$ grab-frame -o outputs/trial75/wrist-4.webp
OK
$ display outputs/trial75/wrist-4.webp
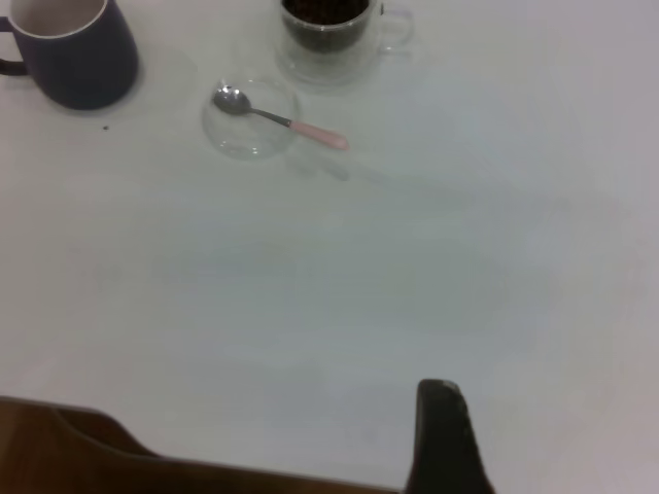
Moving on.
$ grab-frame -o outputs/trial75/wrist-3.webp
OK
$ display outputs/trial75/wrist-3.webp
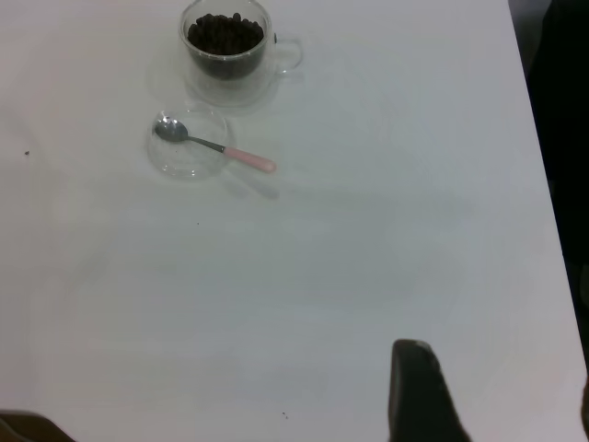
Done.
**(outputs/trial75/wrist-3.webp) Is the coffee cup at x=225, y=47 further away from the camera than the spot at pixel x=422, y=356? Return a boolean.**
True

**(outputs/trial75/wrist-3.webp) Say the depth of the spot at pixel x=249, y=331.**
~18.4 in

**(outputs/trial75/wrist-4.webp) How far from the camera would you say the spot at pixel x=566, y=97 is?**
~22.3 in

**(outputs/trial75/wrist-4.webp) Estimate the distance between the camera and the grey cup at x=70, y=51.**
~19.6 in

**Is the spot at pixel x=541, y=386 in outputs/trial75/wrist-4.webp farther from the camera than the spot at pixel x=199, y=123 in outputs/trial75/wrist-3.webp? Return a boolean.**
False

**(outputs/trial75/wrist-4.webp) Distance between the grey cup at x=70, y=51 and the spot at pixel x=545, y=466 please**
~18.5 in

